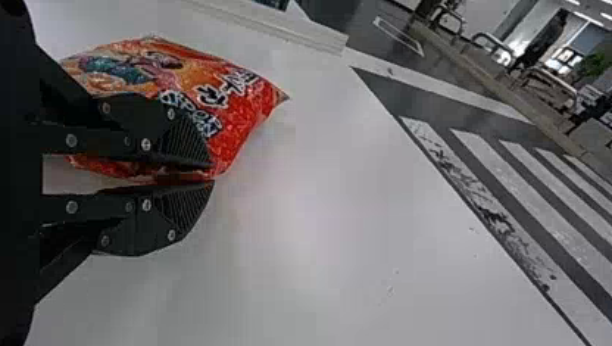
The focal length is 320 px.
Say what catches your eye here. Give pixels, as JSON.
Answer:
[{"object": "snack bag", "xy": [214, 92]}]

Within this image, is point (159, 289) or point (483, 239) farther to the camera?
point (483, 239)

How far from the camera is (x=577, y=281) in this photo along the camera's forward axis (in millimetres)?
2023

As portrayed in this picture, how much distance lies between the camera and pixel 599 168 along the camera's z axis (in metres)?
4.99

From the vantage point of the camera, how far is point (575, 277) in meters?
2.06

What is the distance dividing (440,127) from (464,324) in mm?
3093

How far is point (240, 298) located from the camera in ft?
0.67

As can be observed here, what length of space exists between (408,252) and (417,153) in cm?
21.9

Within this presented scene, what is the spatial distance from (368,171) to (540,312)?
23.2 centimetres

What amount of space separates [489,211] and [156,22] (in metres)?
2.36

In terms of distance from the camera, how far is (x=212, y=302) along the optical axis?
0.20 meters

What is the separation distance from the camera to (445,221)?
14.84 inches

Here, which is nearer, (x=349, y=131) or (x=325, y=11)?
(x=349, y=131)

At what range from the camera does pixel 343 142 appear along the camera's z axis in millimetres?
412

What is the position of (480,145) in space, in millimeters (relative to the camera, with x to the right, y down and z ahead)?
(1794, -288, 3252)

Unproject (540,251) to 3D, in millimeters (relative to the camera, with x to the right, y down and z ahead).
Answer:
(1587, 528, 2125)

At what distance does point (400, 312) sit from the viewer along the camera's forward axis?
9.85 inches

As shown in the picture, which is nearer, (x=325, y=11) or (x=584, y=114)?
(x=325, y=11)
